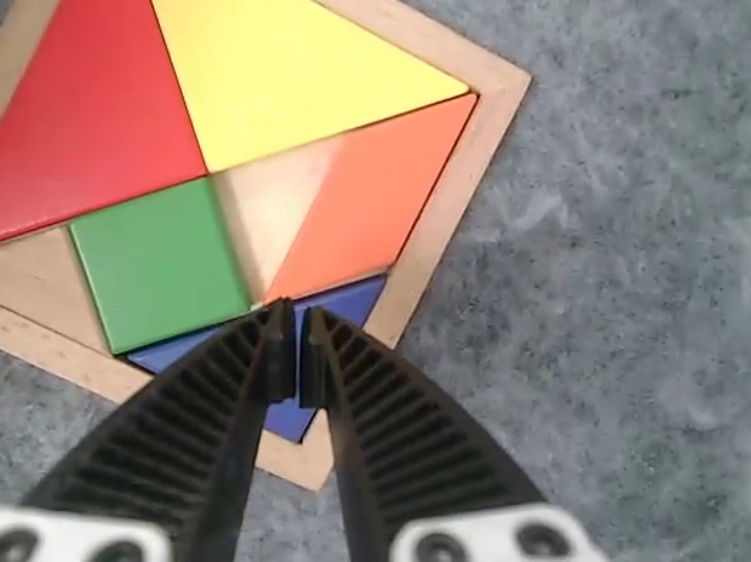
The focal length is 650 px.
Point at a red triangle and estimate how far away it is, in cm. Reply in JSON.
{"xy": [89, 120], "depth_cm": 16.6}
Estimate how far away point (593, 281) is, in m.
0.182
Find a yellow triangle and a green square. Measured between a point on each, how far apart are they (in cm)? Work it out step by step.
Yellow triangle: at (267, 49), depth ~ 16.5 cm
Green square: at (157, 264), depth ~ 16.7 cm
Difference across the image ~ 6.2 cm
Depth difference = 16.7 - 16.5 = 0.2 cm
Straight-line distance = sqrt(difference across the image**2 + depth difference**2) = sqrt(6.2**2 + 0.2**2) = 6.2 cm
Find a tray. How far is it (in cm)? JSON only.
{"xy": [499, 117], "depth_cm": 17.2}
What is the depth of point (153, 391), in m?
0.097
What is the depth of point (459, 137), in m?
0.172
